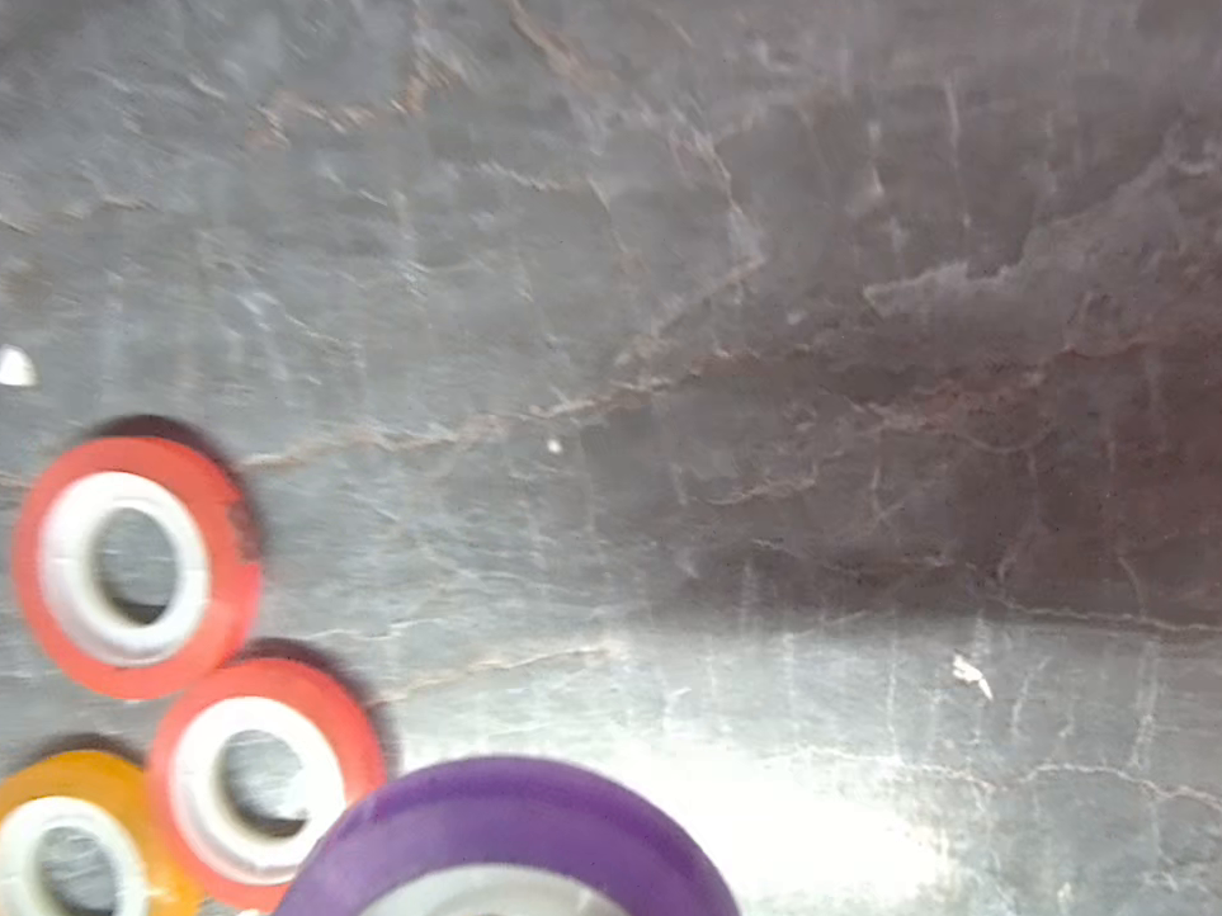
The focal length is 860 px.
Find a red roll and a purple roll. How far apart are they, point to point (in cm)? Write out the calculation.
Red roll: pixel (137, 661), depth ≈ 18.9 cm
Purple roll: pixel (527, 840), depth ≈ 8.9 cm
Offset in the image plane ≈ 10.4 cm
Depth offset = 18.9 - 8.9 = 10.0 cm
Total distance = √(offset in the image plane² + depth offset²) = √(10.4² + 10.0²) = 14.4 cm
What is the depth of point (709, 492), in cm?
17.8
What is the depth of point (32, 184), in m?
0.19
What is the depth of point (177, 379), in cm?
19.0
